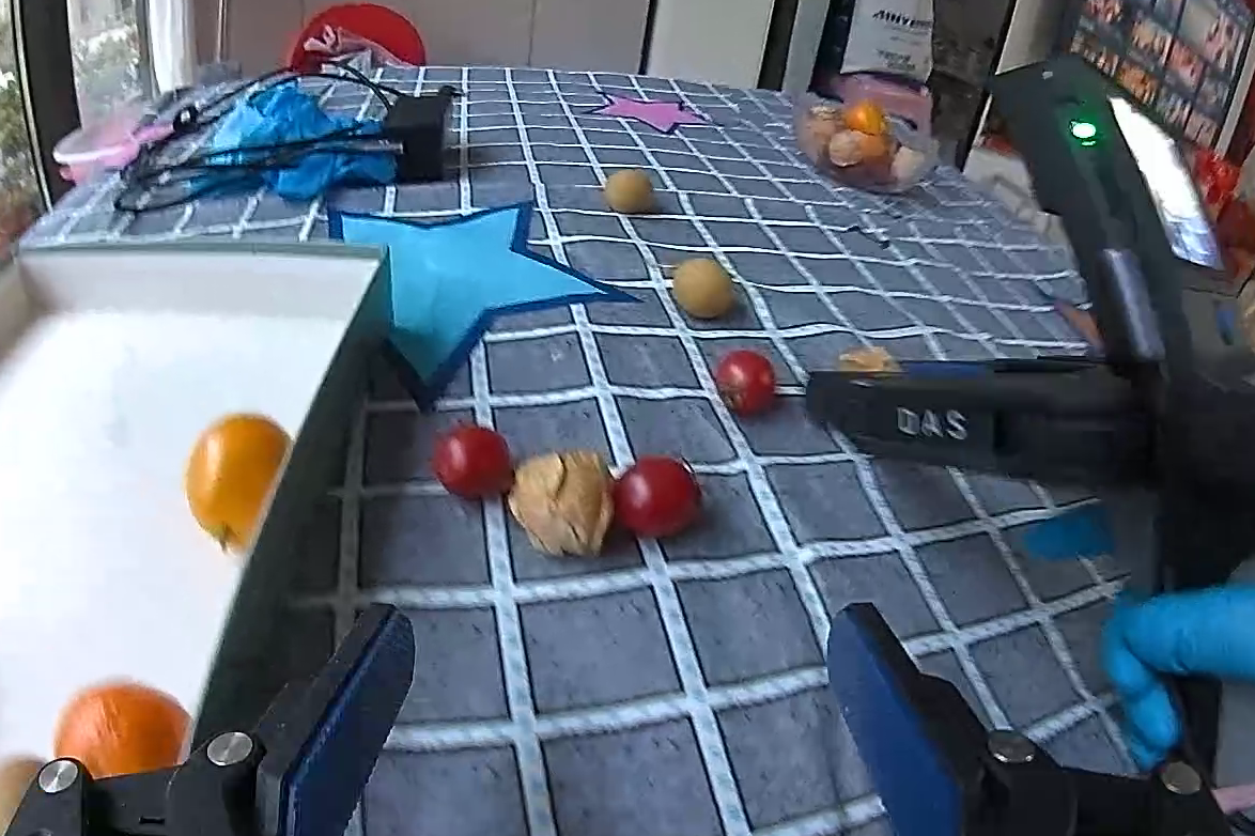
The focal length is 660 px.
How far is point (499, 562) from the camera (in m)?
0.177
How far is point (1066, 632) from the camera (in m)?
0.178
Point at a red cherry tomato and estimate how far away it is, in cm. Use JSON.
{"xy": [655, 501], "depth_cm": 17.7}
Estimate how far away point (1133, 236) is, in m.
0.102
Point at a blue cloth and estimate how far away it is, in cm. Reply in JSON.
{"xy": [269, 114], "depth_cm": 35.8}
